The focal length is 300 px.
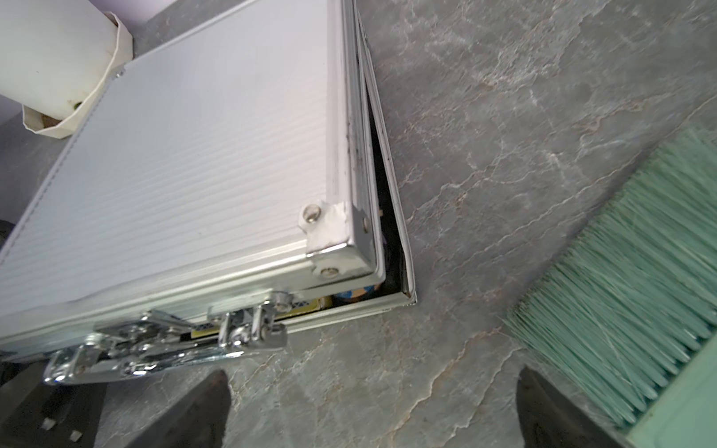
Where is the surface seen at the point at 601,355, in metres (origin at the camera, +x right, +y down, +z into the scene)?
(0.116, 0.058, 0.138)

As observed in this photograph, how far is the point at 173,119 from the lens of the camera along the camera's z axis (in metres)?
0.168

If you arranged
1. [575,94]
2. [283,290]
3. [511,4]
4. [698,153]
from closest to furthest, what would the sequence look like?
[283,290] < [698,153] < [575,94] < [511,4]

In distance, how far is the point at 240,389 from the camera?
0.668 feet

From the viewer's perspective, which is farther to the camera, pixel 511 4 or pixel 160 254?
pixel 511 4

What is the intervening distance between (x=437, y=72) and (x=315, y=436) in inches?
9.48

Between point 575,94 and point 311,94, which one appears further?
point 575,94

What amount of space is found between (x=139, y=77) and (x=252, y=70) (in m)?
0.115

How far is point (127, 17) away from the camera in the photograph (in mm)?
413

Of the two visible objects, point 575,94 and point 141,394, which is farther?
point 141,394

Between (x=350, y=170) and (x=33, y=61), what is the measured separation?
394mm

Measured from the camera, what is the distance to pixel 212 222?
12.1 cm

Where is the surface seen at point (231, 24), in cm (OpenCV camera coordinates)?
(-8.2, -12.1, 19.6)

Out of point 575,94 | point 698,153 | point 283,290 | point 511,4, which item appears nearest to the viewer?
point 283,290

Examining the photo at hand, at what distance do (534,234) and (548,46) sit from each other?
4.83 inches

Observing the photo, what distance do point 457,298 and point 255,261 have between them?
117 mm

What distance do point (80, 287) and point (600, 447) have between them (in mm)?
185

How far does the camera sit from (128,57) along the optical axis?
369 millimetres

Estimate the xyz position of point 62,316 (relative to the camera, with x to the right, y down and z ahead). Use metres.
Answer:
(-0.124, 0.036, 0.131)

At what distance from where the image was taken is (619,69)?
0.568ft

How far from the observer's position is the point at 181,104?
0.174 m

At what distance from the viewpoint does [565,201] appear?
0.539 feet

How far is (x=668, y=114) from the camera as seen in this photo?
15.8cm
